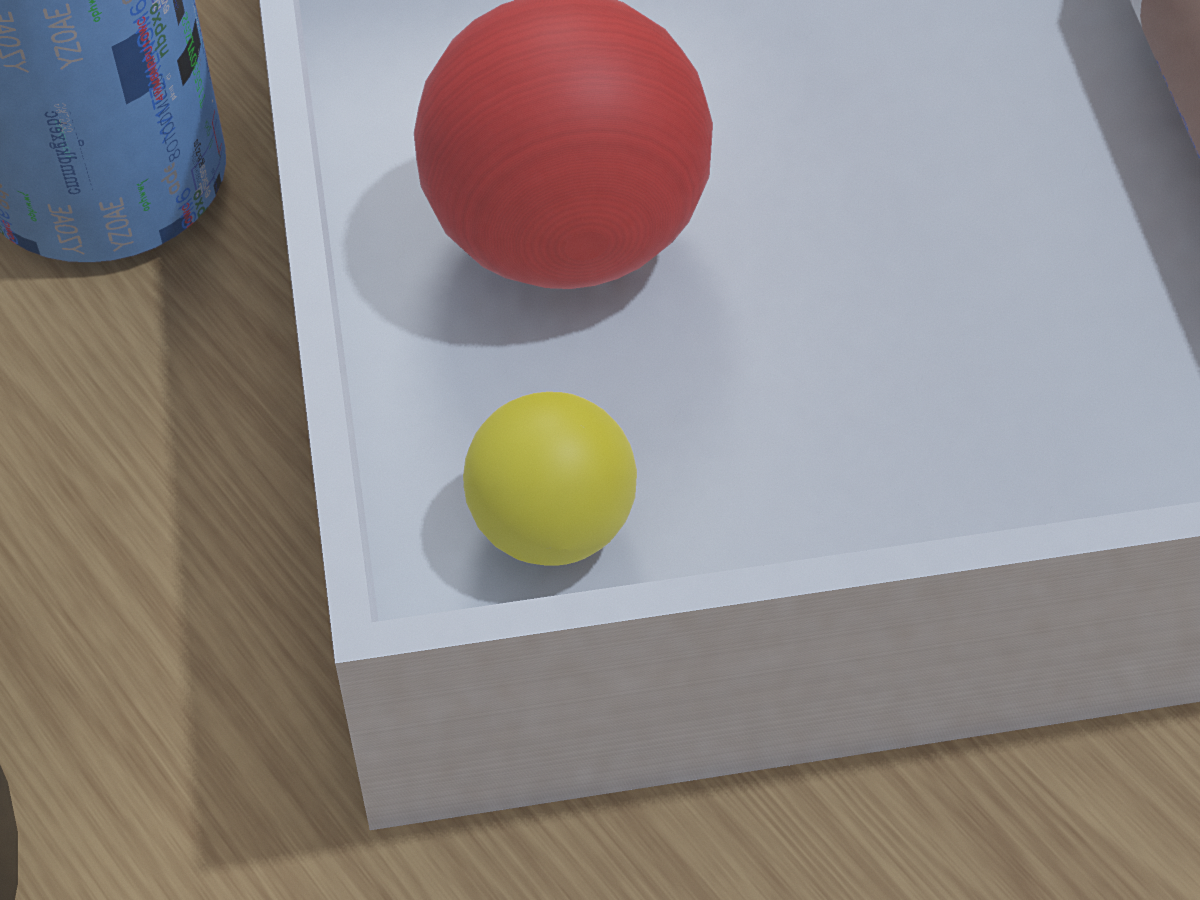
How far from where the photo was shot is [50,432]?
1.717 feet

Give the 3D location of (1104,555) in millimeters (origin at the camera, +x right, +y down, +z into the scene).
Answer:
(99, 21, 418)

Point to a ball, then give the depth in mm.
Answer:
[550,478], 469 mm

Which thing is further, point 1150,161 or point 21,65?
point 1150,161

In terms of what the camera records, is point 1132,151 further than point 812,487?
Yes

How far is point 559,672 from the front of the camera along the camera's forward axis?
1.378ft

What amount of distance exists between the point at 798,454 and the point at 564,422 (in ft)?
0.232

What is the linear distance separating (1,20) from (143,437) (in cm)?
10.6

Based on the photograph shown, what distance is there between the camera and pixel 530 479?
0.469 meters

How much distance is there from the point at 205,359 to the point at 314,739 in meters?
0.112

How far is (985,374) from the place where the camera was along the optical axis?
1.740ft

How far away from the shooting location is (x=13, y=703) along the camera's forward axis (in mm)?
481

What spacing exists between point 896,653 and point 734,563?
7.0 centimetres

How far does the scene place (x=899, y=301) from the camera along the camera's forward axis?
21.39 inches

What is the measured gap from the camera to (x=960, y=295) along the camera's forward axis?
0.544m

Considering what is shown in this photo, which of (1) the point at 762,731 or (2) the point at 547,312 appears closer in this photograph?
(1) the point at 762,731

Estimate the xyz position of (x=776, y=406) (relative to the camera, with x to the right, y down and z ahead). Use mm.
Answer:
(43, -11, 525)

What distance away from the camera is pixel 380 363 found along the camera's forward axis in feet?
1.745
